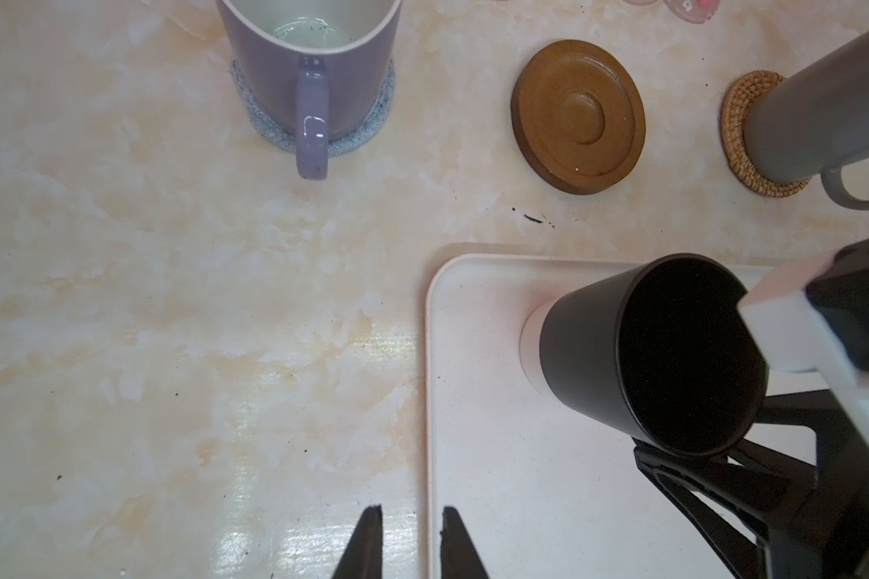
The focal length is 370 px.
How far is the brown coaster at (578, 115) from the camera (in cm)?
26.5
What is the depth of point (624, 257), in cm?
29.2
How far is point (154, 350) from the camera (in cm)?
21.8
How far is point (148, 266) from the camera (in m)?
0.220
